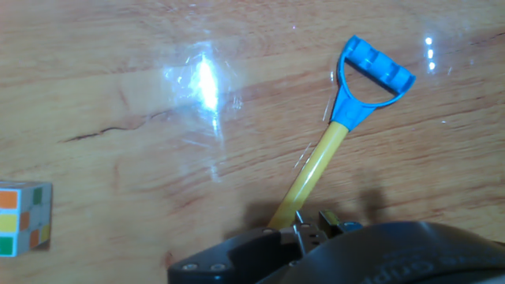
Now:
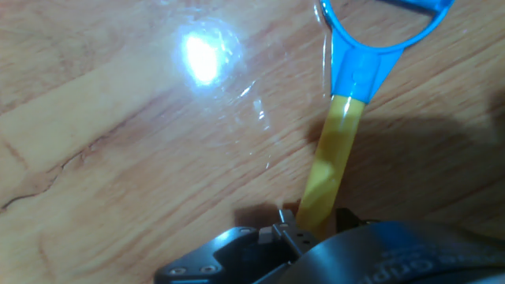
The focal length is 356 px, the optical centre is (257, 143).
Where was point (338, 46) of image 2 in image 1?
[341, 95]
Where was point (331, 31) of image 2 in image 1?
[339, 86]
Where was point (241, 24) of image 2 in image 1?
[289, 66]
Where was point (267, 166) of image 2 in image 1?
[279, 154]
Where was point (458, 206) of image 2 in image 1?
[384, 210]
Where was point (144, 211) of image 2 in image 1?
[194, 160]
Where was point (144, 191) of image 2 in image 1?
[199, 147]
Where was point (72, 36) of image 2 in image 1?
[188, 41]
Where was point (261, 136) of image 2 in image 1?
[281, 135]
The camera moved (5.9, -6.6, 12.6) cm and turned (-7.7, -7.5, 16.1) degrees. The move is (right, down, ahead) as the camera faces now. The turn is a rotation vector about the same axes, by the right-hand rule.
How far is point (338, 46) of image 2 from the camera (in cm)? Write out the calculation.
Same point in image 1: (341, 95)
Lens distortion: small
Corrected for the turn = (341, 95) rotated by (7.7, 7.5, -16.1) degrees = (370, 13)
Disparity in y = 13 − 46 = -33 px
Pixels from centre = 13 − 143 = -130 px
Depth = (focal length × move down − pixels from centre × move ahead) / disparity = (356 × (-6.6) − (-130) × 12.6) / (-33) = (-2349.6 − (-1638)) / (-33) = -711.6 / (-33) = 21.6 cm
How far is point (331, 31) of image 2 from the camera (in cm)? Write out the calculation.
Same point in image 1: (339, 86)
Lens distortion: small
Corrected for the turn = (339, 86) rotated by (7.7, 7.5, -16.1) degrees = (365, 4)
Disparity in x = 365 − 331 = 34 px
Pixels from centre = 365 − 257 = 108 px
Depth = (focal length × move right − pixels from centre × move ahead) / disparity = (356 × 5.9 − 108 × 12.6) / 34 = (2100.4 − 1360.8) / 34 = 739.6 / 34 = 21.8 cm
